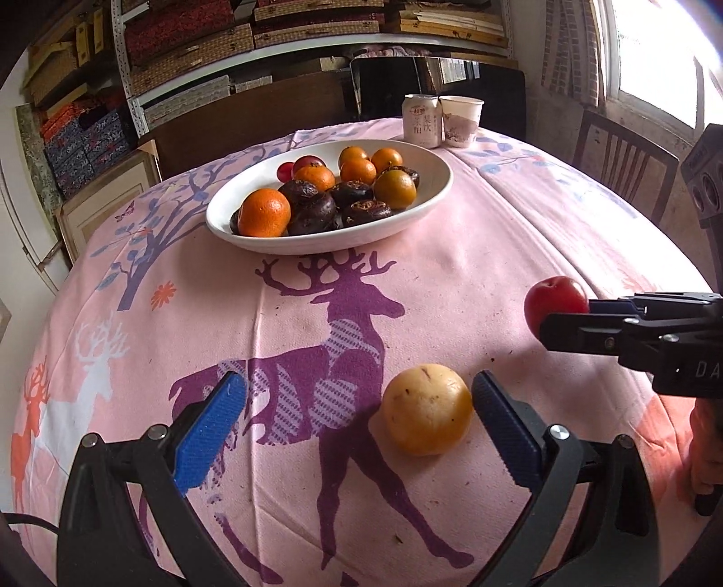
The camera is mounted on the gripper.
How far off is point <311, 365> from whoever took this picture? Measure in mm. 155 mm or so.
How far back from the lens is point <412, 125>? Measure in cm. It's about 37.2 cm away.
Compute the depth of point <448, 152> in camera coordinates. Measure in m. The depth is 0.376 m.
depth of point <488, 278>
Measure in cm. The camera is 18.8 cm from point <488, 278>.
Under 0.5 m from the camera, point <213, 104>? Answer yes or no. no
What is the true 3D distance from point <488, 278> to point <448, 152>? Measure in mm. About 287 mm.
